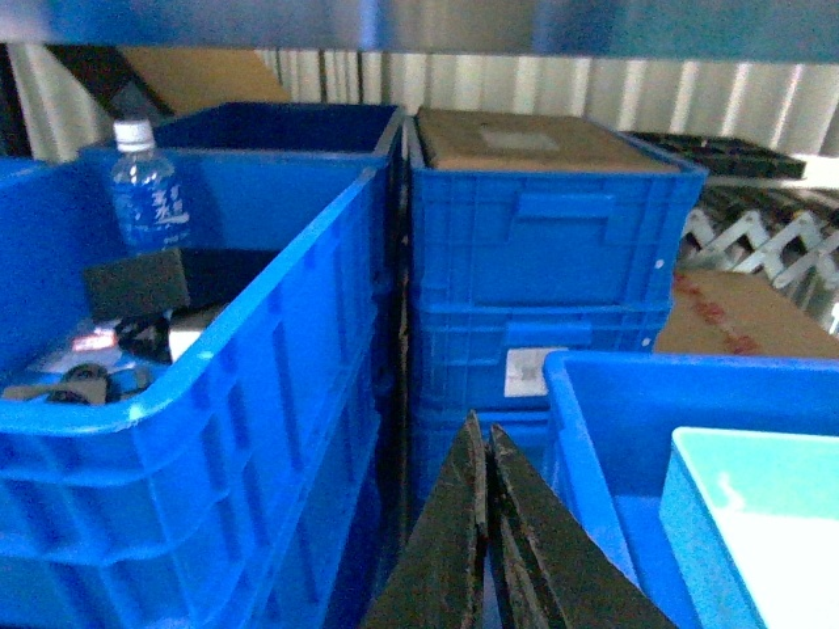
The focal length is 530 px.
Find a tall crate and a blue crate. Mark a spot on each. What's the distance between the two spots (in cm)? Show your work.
Tall crate: at (147, 503), depth ~ 21.3 cm
Blue crate: at (502, 239), depth ~ 58.4 cm
Offset across the image ~ 25.6 cm
Depth offset = 58.4 - 21.3 = 37.1 cm
Distance = sqrt(offset across the image**2 + depth offset**2) = sqrt(25.6**2 + 37.1**2) = 45.1 cm
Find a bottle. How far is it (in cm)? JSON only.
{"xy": [152, 216], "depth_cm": 52.4}
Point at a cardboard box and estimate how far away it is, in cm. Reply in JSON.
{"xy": [462, 140], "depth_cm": 68.7}
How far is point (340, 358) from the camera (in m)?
0.483
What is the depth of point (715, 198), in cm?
114.0
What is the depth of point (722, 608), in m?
0.382
